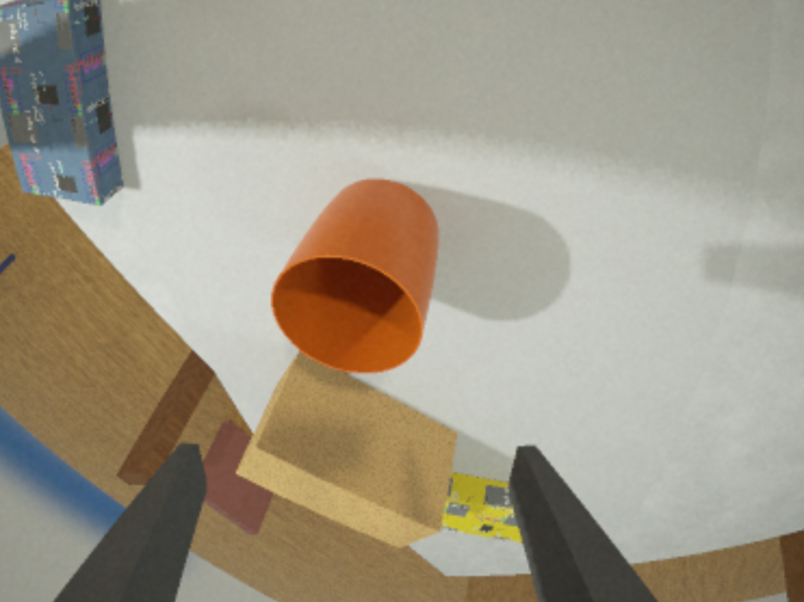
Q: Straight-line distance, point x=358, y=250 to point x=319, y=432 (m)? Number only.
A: 0.18
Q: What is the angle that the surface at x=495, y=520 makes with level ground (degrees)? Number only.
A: 1
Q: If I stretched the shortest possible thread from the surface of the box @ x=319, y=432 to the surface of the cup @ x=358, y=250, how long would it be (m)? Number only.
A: 0.10
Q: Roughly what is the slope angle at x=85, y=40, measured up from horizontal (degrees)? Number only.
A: 90
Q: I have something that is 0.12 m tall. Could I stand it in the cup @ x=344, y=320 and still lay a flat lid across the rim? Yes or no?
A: No.
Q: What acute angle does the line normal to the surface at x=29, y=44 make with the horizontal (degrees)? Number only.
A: 90
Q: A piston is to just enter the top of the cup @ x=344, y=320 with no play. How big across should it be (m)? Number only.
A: 0.07
